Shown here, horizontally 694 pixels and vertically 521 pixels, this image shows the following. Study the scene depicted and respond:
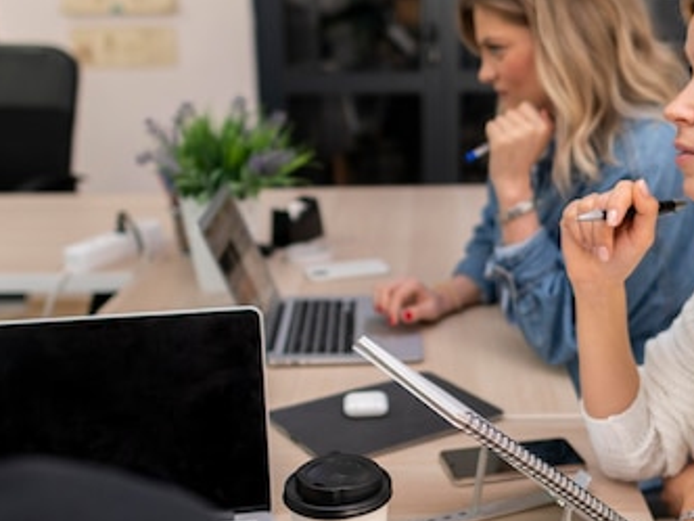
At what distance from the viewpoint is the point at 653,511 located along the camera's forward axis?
135 centimetres

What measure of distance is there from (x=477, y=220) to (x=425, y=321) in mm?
739

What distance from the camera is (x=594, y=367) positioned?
4.01 ft

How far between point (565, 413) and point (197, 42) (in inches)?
119

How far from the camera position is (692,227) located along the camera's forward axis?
5.26 ft

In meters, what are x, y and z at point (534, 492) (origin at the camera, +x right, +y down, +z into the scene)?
(0.21, 0.26, 1.16)

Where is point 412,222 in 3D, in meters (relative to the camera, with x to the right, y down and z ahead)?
(0.16, -0.09, 2.45)

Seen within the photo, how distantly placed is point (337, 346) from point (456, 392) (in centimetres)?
24

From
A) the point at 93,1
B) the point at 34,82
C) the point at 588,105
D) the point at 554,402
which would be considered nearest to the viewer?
the point at 554,402

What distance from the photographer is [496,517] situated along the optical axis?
1111 millimetres

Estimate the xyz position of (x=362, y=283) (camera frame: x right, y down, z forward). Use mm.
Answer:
(31, 45, 1997)

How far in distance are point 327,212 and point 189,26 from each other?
1813 mm

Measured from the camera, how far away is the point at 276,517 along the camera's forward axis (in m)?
1.11

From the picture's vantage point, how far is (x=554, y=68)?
5.59ft

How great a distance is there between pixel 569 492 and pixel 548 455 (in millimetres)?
315

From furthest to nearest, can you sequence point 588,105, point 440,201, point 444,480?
point 440,201 → point 588,105 → point 444,480

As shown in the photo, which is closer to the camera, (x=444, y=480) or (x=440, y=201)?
(x=444, y=480)

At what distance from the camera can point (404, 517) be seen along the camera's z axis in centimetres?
112

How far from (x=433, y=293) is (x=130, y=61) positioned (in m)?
2.66

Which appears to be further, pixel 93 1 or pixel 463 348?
pixel 93 1

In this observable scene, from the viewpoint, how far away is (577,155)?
1.67 metres

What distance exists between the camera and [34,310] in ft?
11.6

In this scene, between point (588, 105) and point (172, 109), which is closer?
point (588, 105)
